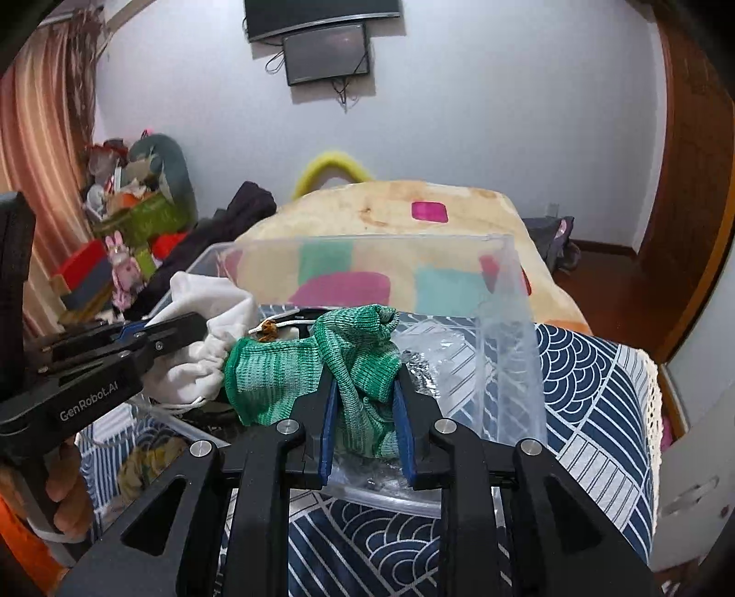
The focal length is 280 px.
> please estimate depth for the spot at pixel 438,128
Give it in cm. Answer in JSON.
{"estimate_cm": 116.6}
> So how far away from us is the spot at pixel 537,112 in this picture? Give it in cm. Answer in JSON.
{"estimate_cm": 99.0}
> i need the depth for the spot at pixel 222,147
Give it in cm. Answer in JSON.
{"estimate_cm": 129.4}
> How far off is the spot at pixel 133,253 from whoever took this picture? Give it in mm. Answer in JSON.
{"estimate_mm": 830}
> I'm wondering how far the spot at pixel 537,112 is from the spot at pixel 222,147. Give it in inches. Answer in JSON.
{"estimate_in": 67.8}
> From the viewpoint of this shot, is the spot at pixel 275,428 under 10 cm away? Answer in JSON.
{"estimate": true}
